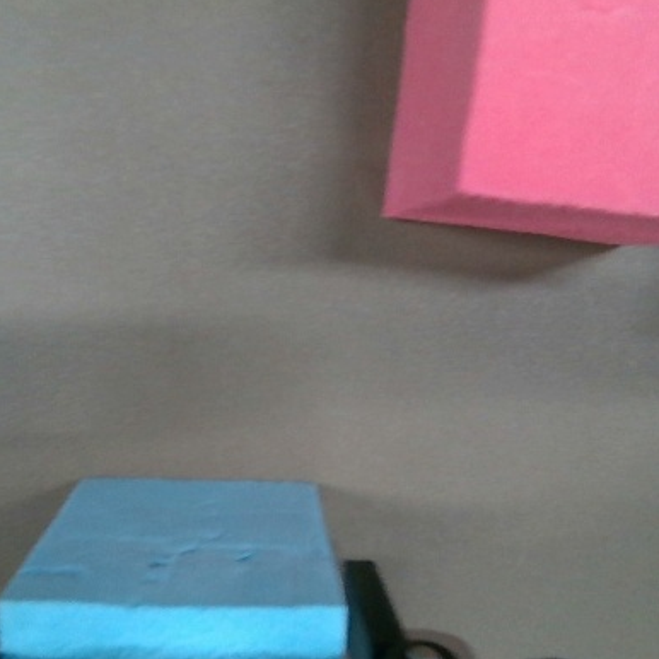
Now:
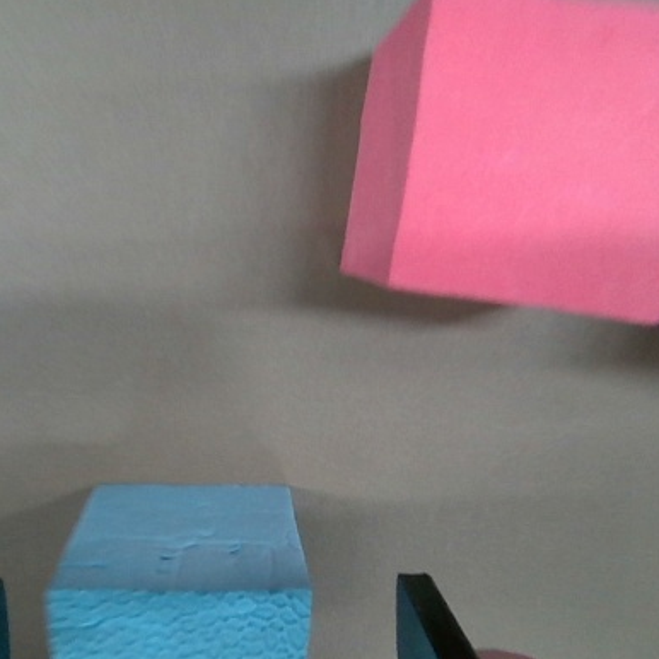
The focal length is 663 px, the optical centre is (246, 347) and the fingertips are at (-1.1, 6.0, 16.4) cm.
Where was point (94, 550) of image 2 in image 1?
[66, 553]
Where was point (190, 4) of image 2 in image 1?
out of view
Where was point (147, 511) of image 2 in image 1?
[143, 510]
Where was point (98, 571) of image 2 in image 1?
[66, 579]
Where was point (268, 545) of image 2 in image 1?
[288, 551]
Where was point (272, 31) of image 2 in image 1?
out of view
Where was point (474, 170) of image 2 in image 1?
[574, 32]
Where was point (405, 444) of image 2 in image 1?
[467, 431]
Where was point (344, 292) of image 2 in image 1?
[386, 247]
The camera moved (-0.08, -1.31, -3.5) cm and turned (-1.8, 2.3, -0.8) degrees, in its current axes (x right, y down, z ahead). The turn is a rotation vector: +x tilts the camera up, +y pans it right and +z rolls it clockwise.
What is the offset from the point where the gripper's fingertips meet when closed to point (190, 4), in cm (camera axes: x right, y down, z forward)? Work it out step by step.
Same point in image 1: out of view, so can't triangulate
Depth by eye ≈ 17.8 cm
Right of the camera = (x - centre x) × depth / focal length = (190 - 246) × 17.8 / 663 = -1.5 cm
Down from the camera = (y - centre y) × depth / focal length = (4 - 347) × 17.8 / 663 = -9.2 cm
From the fingertips = (right, down, depth) - fingertips = (-1.5, -9.2, 17.8) - (-1.1, 6.0, 16.4) = (-0.4, -15.2, 1.4) cm
Between the fingers? no
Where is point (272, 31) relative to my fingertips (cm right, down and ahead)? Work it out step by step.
Same point in image 1: out of view, so can't triangulate
Depth by eye ≈ 17.9 cm
Right of the camera = (x - centre x) × depth / focal length = (272 - 246) × 17.9 / 663 = 0.7 cm
Down from the camera = (y - centre y) × depth / focal length = (31 - 347) × 17.9 / 663 = -8.5 cm
From the fingertips = (right, down, depth) - fingertips = (0.7, -8.5, 17.9) - (-1.1, 6.0, 16.4) = (1.8, -14.5, 1.5) cm
Between the fingers? no
